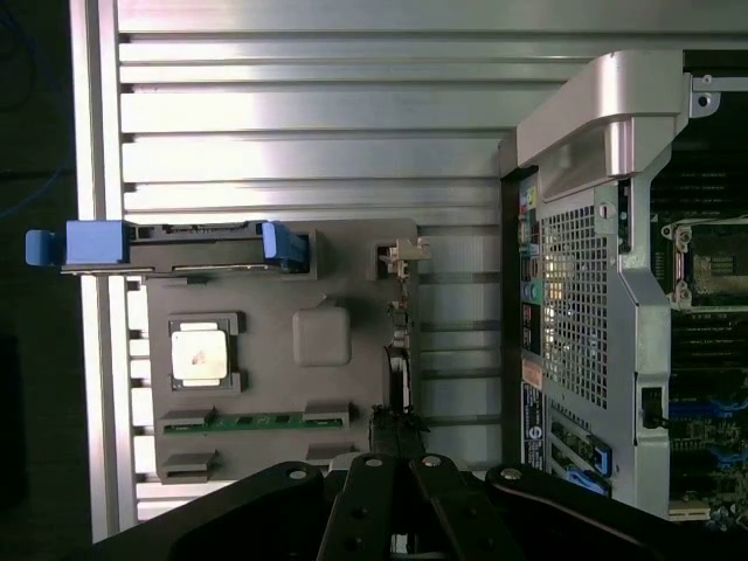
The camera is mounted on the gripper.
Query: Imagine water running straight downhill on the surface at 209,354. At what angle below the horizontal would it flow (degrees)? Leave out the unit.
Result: 1
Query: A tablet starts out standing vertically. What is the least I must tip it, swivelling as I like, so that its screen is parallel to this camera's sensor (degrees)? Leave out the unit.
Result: 88
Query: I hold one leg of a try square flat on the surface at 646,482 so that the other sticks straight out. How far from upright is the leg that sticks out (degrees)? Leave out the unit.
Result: 1
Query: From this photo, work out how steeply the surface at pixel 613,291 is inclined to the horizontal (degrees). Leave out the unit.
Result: 87
